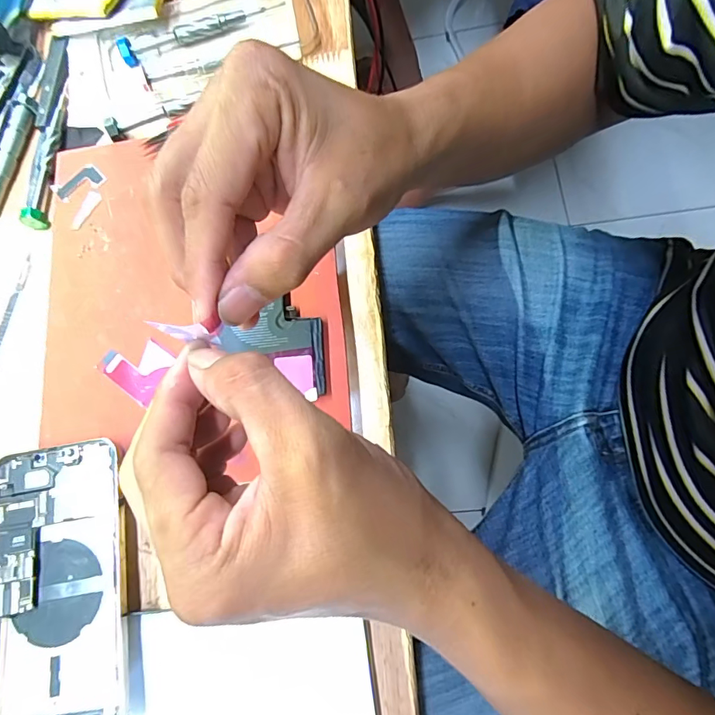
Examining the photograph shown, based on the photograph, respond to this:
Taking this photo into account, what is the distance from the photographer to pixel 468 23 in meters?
1.261

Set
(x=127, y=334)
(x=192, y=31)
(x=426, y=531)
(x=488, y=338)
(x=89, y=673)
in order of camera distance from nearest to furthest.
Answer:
(x=426, y=531)
(x=89, y=673)
(x=127, y=334)
(x=192, y=31)
(x=488, y=338)

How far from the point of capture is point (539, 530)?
37.6 cm

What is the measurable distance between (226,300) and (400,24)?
1.699ft

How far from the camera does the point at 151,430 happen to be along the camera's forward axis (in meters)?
0.139

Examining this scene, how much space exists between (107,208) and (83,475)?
182 mm

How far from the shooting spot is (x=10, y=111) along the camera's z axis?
1.070 feet

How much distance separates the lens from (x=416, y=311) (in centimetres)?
44.1

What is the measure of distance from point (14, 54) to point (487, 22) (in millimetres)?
1282

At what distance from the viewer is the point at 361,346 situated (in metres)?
0.281

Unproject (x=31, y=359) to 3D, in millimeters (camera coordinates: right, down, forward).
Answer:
(-218, 2, 285)

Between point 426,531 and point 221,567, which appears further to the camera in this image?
point 426,531

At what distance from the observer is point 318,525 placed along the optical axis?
0.416 ft

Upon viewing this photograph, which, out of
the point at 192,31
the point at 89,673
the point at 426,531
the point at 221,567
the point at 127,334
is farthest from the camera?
the point at 192,31

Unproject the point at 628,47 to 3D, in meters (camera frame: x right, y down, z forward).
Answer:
(0.153, -0.176, 0.279)

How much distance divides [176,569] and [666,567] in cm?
39.0

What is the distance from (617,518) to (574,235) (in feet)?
0.822

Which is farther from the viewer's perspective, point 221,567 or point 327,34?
point 327,34

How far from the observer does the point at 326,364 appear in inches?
10.45

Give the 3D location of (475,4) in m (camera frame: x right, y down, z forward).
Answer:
(0.300, -0.912, 1.240)

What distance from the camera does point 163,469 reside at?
0.133m

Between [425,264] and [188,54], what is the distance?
25.6cm

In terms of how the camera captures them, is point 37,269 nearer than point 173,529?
No
